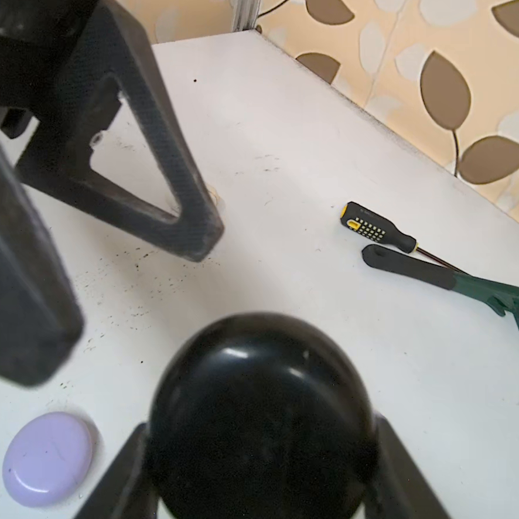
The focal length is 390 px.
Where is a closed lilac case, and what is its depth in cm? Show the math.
Pixel: (50, 460)
Endpoints: (13, 438), (85, 479)
Size in the image = sqrt((85 - 13)**2 + (479 - 438)**2) = 83 px
Actual size ~ 5.0 cm
Depth = focal length * actual size / size in the image = 390 * 5.0 / 83 = 23.5 cm
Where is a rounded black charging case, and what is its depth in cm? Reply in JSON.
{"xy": [260, 435], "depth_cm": 7.9}
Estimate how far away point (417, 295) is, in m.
0.431
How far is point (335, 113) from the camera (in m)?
0.656
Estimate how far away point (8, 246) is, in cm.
6.2
